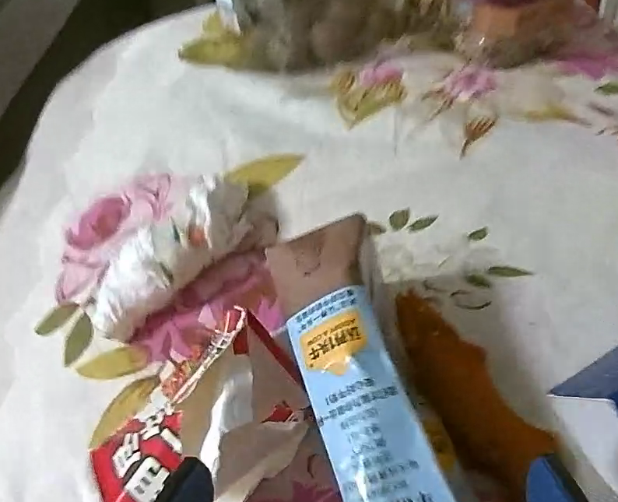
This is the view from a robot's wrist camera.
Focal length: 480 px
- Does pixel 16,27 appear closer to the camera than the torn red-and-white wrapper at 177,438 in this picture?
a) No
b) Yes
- a)
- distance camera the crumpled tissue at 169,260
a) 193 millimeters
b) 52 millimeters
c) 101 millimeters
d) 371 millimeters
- a)
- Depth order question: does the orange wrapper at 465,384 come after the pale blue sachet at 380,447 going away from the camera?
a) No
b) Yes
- b)
